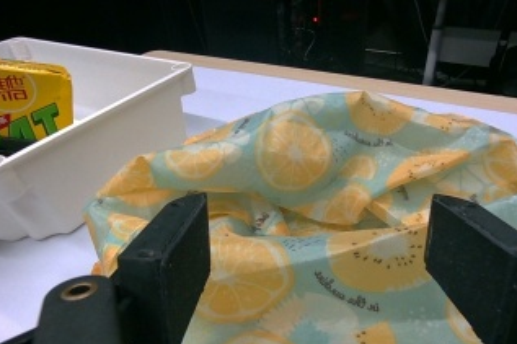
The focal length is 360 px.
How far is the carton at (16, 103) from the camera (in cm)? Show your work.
True size ≈ 5.6 cm
Opposite edges: (15, 137), (18, 60)
Size in the image = √((18 - 15)² + (137 - 60)²) = 77 px
Depth = focal length · true size / size in the image = 360 · 5.6 / 77 = 26.2 cm
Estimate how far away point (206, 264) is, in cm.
9.7
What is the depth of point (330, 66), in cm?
206.6
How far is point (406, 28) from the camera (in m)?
1.852
